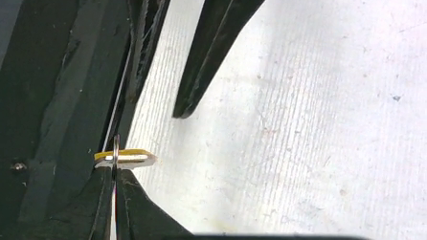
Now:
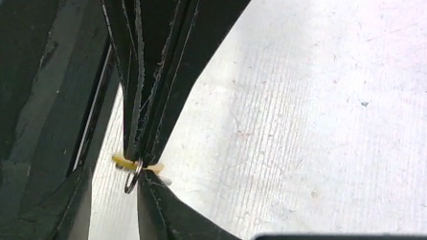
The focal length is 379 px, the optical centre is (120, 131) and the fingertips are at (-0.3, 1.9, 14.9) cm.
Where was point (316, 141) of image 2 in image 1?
[345, 138]
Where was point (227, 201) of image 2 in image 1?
[253, 199]
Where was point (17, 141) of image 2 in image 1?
[42, 141]
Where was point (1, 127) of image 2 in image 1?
[26, 127]
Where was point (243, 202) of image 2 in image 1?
[270, 200]
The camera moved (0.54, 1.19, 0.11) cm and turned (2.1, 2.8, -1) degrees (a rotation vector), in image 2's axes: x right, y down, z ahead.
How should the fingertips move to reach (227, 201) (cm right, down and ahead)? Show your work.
In image 1: (253, 199)
Lens distortion: small
Corrected for the turn = (253, 199) rotated by (-2.1, -2.8, 1) degrees = (232, 214)
Shift in y = 214 - 201 = 13 px
Pixels from centre = 214 - 131 = 83 px
Depth = (focal length × move down - pixels from centre × move ahead) / shift = (379 × 1.19 - 83 × 0.11) / 13 = (451.01 - 9.13) / 13 = 441.88 / 13 = 34.0 cm
Right of the camera = (x - centre x) × depth / focal length = (227 - 120) × 34.0 / 379 = 9.6 cm
Down from the camera = (y - centre y) × depth / focal length = (201 - 131) × 34.0 / 379 = 6.3 cm
From the fingertips = (right, down, depth) - fingertips = (9.6, 6.3, 34.0) - (-0.3, 1.9, 14.9) = (9.9, 4.4, 19.1) cm
Between the fingers? no
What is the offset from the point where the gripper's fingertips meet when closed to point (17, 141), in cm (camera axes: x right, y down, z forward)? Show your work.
In image 1: (42, 141)
Lens distortion: small, but the point shifts too little to triangulate reliably
Depth ≈ 37.9 cm
Right of the camera = (x - centre x) × depth / focal length = (17 - 120) × 37.9 / 379 = -10.3 cm
Down from the camera = (y - centre y) × depth / focal length = (141 - 131) × 37.9 / 379 = 1.0 cm
From the fingertips = (right, down, depth) - fingertips = (-10.3, 1.0, 37.9) - (-0.3, 1.9, 14.9) = (-10.0, -0.9, 23.0) cm
Between the fingers? no
